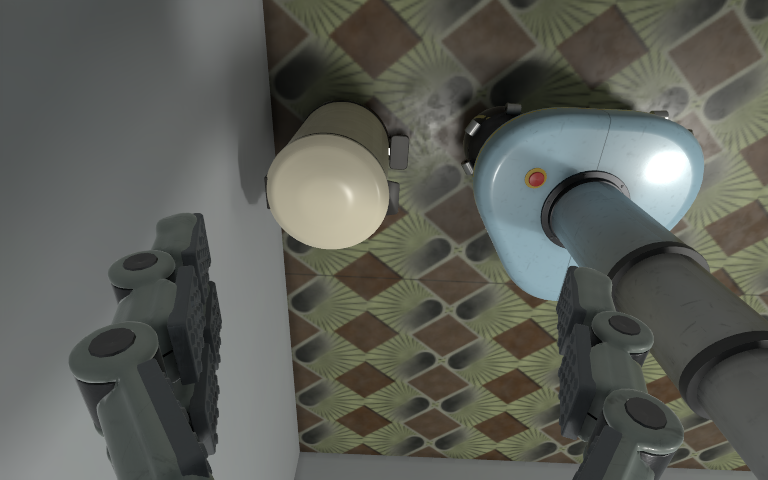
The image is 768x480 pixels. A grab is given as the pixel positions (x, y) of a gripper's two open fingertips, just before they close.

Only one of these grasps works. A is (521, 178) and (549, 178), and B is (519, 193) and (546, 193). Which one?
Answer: A

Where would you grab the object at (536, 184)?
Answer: [[524, 186], [546, 170]]

